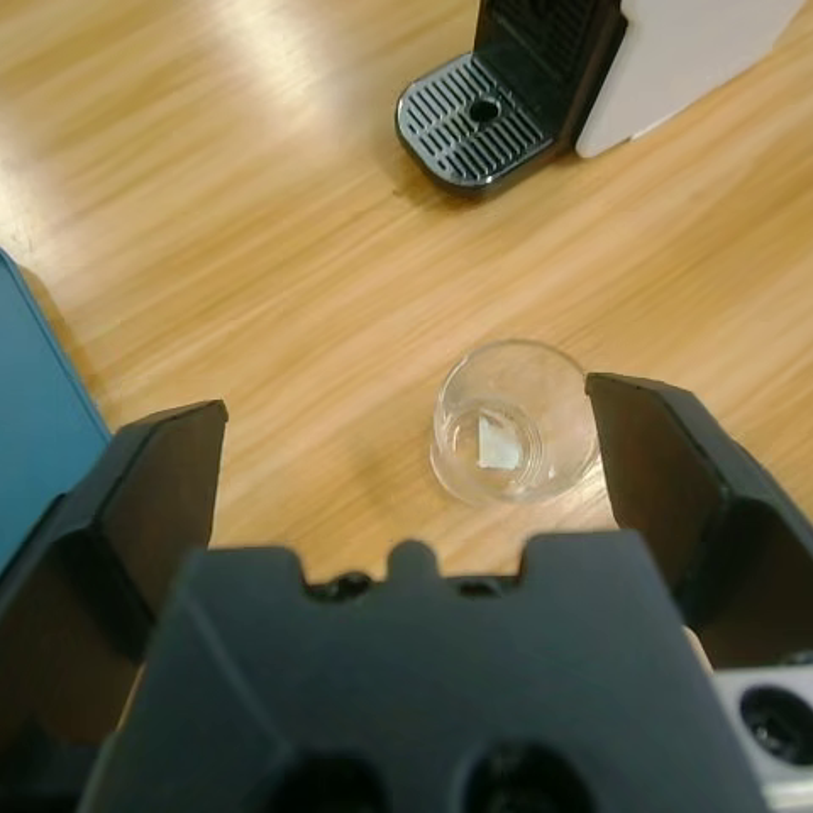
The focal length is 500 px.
Q: Width across the perforated metal drip grate @ (x=463, y=122), please.
a. 83 mm
b. 173 mm
c. 40 mm
d. 19 mm
A: a.
Q: How far away does the perforated metal drip grate @ (x=463, y=122) sit from the point where this was shot?
a. 164 mm
b. 308 mm
A: b.
